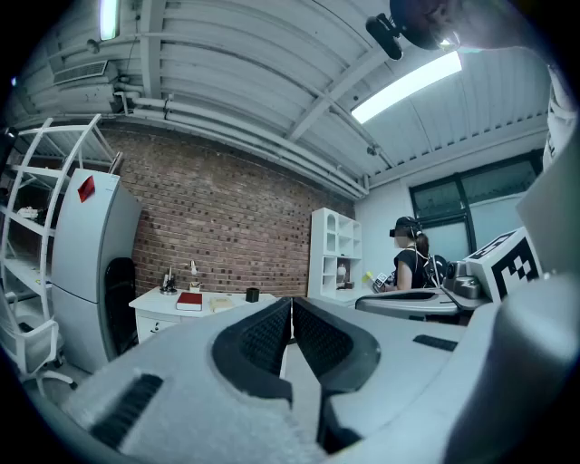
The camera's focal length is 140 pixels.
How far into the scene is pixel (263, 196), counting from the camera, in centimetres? roughly 170.4 cm
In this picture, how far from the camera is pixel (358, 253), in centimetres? roughly 219.1 cm
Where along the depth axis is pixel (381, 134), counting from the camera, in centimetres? roughly 149.8 cm
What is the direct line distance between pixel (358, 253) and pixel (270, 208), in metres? roughly 1.641 m
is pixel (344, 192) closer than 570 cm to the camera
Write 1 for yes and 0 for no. 1
